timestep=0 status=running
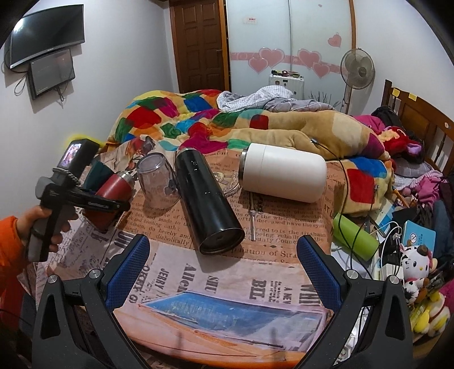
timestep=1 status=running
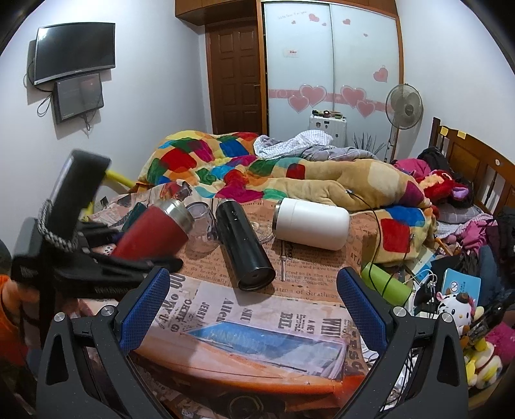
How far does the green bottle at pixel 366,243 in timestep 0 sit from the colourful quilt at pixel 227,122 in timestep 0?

About 26.8 in.

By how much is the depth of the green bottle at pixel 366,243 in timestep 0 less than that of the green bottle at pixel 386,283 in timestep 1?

3.5 in.

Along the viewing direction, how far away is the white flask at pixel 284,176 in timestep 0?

About 9.7 in.

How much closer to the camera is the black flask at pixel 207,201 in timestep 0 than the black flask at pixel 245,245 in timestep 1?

3.5 in.

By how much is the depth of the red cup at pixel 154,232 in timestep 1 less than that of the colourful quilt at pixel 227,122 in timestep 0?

21.4 in.

